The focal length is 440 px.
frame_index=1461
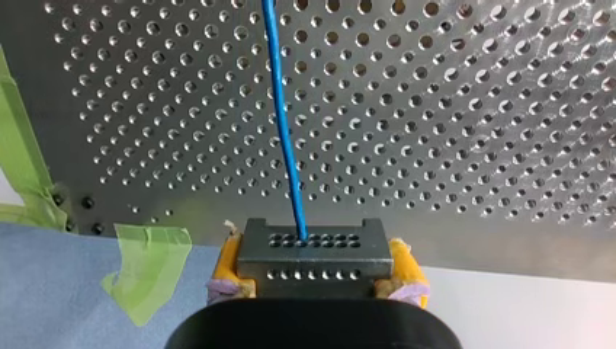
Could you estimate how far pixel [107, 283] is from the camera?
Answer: 39.9 cm
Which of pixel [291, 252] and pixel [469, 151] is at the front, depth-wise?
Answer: Pixel [291, 252]
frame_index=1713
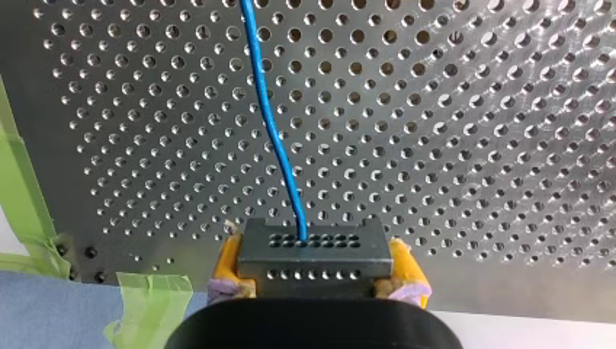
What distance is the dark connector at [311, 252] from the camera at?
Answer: 11.6 cm
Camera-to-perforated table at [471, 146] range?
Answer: 30.3 cm
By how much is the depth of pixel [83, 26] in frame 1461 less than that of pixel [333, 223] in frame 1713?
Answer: 5.5 cm
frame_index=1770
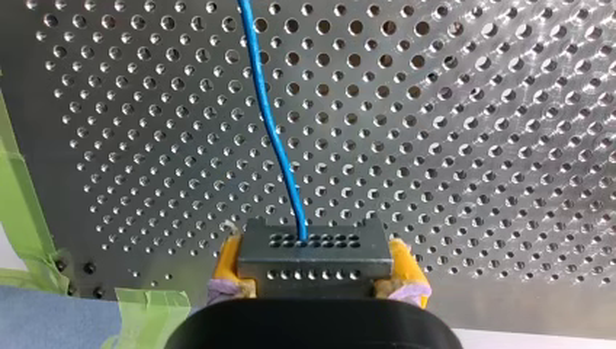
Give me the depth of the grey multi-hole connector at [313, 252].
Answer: 11.6 cm
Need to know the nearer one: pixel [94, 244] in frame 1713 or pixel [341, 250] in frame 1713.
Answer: Pixel [341, 250] in frame 1713
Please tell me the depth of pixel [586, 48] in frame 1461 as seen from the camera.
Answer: 26.8 cm
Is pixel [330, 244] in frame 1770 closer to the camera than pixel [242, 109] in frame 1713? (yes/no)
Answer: Yes
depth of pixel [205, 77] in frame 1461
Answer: 30.9 cm
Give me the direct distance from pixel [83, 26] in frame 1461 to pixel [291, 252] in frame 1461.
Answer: 26.1 cm
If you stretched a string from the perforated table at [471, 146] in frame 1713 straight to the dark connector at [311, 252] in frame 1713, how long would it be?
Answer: 22.3 cm
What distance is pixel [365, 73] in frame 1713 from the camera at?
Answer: 28.5 cm
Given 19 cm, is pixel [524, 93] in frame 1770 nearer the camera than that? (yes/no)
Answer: No
